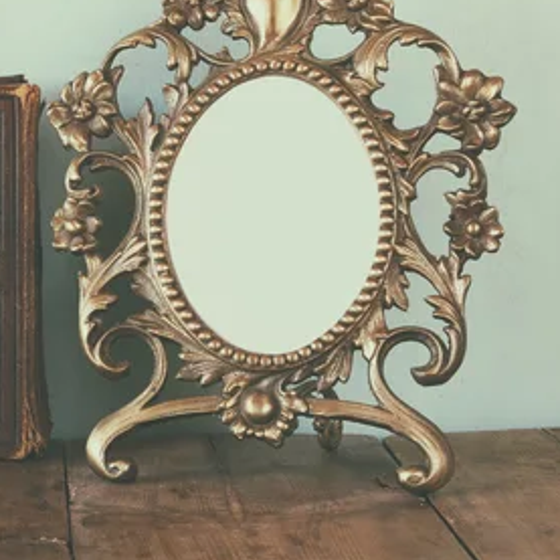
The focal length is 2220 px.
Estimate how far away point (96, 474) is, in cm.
90.9
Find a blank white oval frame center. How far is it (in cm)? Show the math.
Location: (271, 215)
Endpoints: (267, 352), (277, 77)
Span in pixels = √((277 − 267)² + (352 − 77)²) = 275 px
True span ≈ 11.2 cm
Distance from the camera = focal length × true span ÷ span in pixels = 2220 × 11.2 ÷ 275 = 90.4 cm
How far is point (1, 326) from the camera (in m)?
0.925
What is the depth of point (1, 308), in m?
0.925
